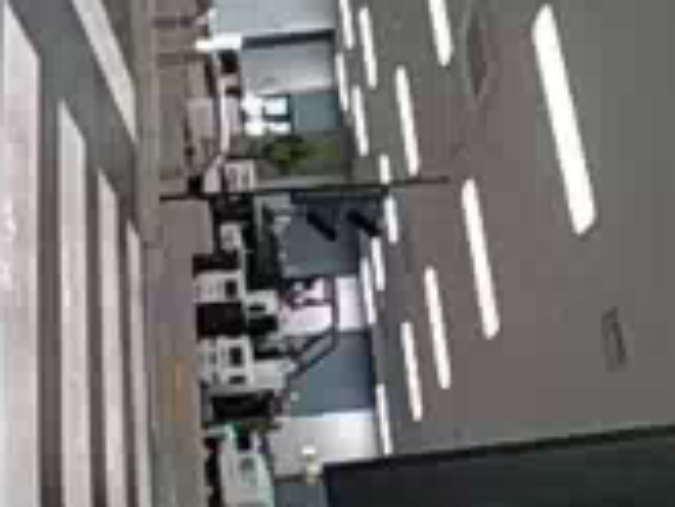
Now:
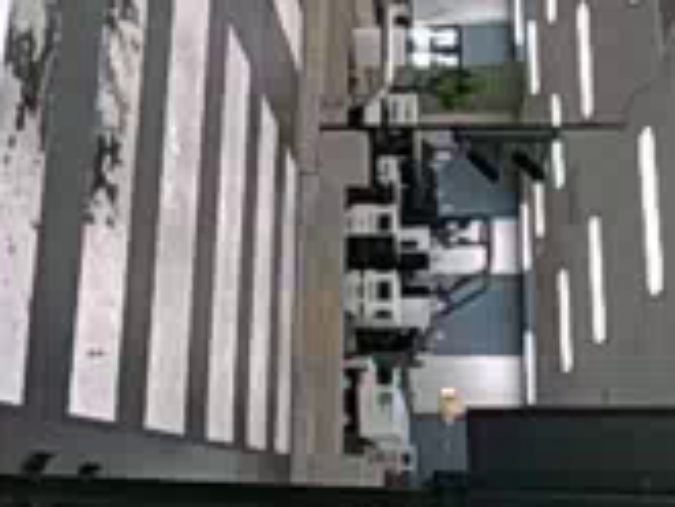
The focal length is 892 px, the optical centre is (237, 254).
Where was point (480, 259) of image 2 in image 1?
[327, 317]
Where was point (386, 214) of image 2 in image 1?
[232, 280]
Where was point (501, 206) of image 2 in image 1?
[342, 264]
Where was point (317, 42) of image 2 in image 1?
[150, 115]
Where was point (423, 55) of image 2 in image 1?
[256, 123]
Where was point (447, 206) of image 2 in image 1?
[291, 268]
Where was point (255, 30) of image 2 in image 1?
[87, 105]
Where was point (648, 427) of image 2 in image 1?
[498, 465]
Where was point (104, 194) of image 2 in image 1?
out of view
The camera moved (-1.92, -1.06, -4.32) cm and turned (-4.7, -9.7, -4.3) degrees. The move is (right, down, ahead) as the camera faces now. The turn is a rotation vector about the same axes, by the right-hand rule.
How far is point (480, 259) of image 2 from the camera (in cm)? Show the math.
In image 1: (327, 317)
Lens distortion: small
Without the rotation = (327, 317) rotated by (4.7, 9.7, 4.3) degrees = (481, 257)
Shift in y = 257 - 259 = -2 px, too small to triangulate
Estimated depth ~ 794.9 cm
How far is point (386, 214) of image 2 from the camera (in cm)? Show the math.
In image 1: (232, 280)
Lens distortion: small
Without the rotation = (232, 280) rotated by (4.7, 9.7, 4.3) degrees = (385, 212)
Shift in y = 212 - 214 = -2 px, too small to triangulate
Estimated depth ~ 789.0 cm
